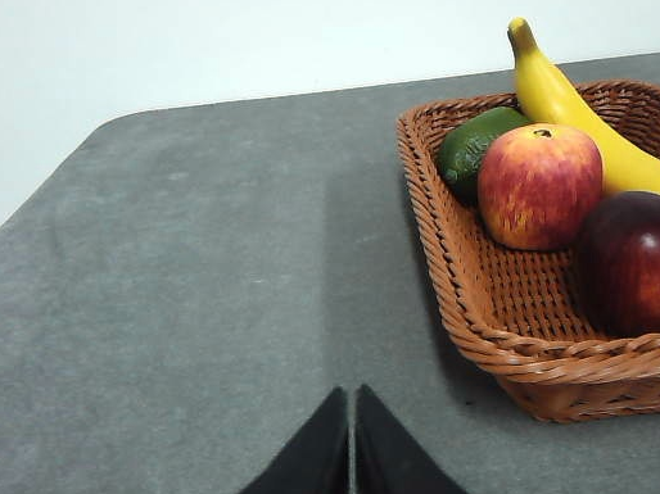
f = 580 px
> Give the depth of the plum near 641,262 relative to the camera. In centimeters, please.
Approximately 24.8 cm.
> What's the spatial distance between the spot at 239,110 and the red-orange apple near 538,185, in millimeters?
Approximately 463 mm.
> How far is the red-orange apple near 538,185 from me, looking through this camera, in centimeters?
Approximately 31.2 cm.
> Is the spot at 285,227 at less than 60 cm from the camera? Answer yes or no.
Yes.
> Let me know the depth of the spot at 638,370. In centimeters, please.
Approximately 19.7 cm.
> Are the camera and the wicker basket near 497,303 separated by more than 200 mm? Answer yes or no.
Yes.
